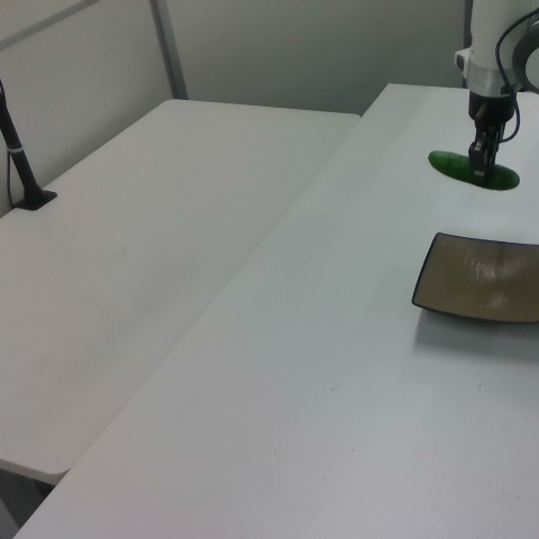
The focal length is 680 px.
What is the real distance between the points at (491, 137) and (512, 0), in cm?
23.9
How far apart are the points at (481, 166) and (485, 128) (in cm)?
7.0
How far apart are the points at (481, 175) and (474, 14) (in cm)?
28.5
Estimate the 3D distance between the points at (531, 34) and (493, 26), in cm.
8.2
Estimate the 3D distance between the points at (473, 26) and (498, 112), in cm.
14.5
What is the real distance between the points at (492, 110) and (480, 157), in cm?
8.0
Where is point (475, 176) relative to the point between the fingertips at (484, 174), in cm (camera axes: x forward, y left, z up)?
-3.0, 2.2, -0.8
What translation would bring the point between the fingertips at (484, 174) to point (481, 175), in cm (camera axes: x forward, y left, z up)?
-3.7, 1.3, -0.7
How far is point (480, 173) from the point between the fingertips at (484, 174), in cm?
4.2
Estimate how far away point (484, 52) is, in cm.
102.9
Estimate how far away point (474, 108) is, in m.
1.110
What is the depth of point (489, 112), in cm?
109.8
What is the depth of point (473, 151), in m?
1.124
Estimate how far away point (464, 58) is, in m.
1.101
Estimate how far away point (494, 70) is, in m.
1.038
